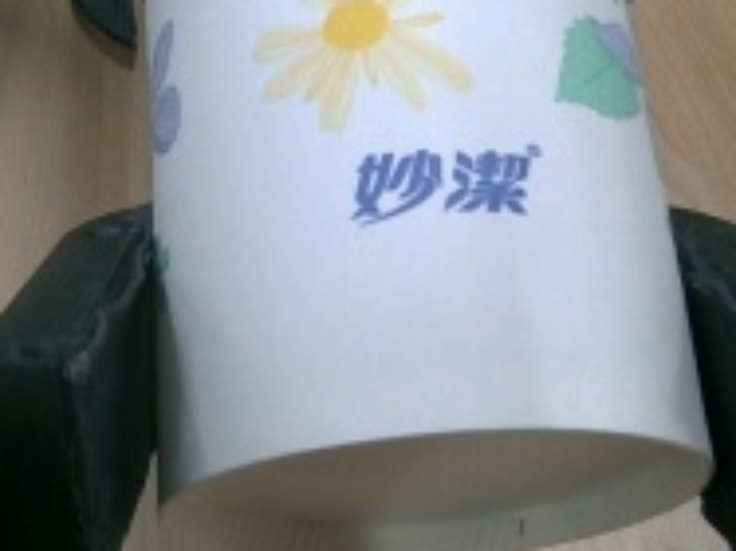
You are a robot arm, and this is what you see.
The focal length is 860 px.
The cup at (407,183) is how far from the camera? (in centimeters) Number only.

7.4

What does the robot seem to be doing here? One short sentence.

It seems to be gripping or about to grip a paper cup.

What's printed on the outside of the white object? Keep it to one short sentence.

It has a yellow flower, green and purple leaf shapes, and blue Chinese characters.

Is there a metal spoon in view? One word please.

No

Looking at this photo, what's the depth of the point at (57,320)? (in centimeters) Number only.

7.2

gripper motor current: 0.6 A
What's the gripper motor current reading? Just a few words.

0.6 A

